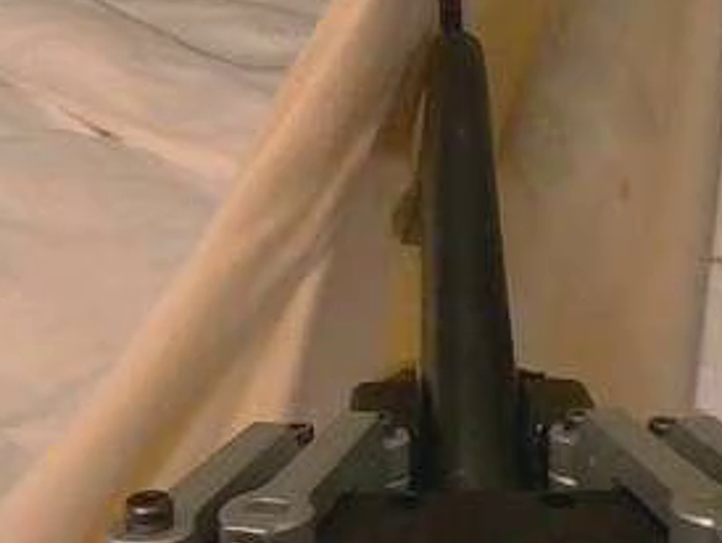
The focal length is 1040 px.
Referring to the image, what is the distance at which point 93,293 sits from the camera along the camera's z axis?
69.7cm

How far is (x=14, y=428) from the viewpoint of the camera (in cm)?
55.6

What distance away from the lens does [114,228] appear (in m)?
0.782

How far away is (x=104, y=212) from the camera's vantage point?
2.641 ft

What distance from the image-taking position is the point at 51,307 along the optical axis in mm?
670

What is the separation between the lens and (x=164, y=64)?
3.410 ft

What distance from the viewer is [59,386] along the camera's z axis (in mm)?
600

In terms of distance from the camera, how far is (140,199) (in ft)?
2.755

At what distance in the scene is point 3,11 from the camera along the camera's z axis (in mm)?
1107
